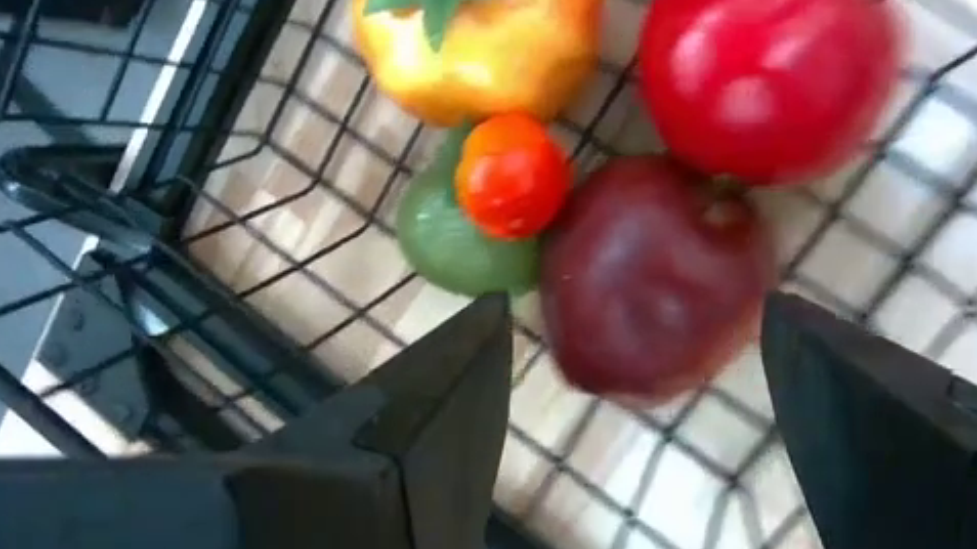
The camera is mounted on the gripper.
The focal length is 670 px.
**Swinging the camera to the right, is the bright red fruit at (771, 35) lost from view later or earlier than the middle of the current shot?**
Later

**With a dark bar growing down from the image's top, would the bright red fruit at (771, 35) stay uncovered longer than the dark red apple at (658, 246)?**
No

